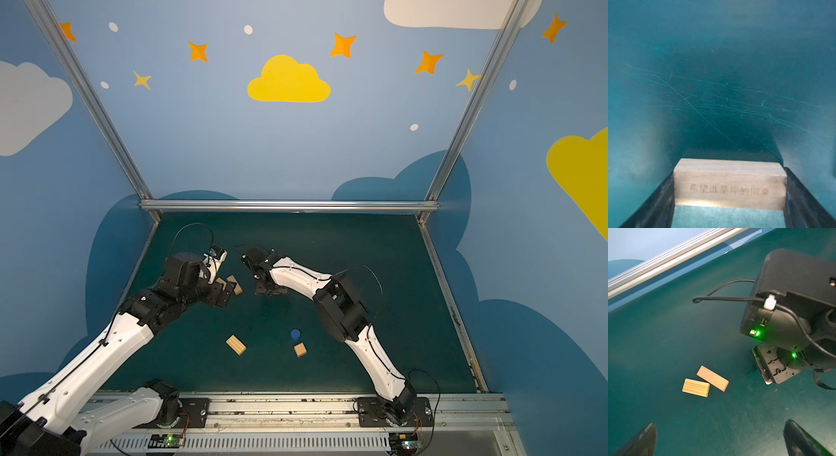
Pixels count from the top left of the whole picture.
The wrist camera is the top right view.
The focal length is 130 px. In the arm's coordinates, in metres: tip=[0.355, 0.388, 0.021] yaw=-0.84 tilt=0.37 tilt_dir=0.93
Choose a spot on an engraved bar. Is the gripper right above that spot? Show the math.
Engraved bar: pixel (730, 183)
Spot straight below the gripper: (720, 177)
Error right in the picture ≈ 0.007 m
Error up in the picture ≈ 0.003 m
Picture right, in the arm's axes = (cos(yaw), sin(yaw)) = (cos(-0.84), sin(-0.84)) = (0.667, -0.745)
Picture up, in the arm's axes = (-sin(yaw), cos(yaw)) = (0.745, 0.667)
Move = error right × picture right + error up × picture up = 0.007 × (0.667, -0.745) + 0.003 × (0.745, 0.667) = (0.007, -0.003) m
Goal = tip + move = (0.355, 0.388) + (0.007, -0.003) = (0.362, 0.385) m
Distance to move = √(0.007² + (-0.003)²) = 0.008 m
Lined up (within 0.02 m)? 0.008 < 0.02, so yes
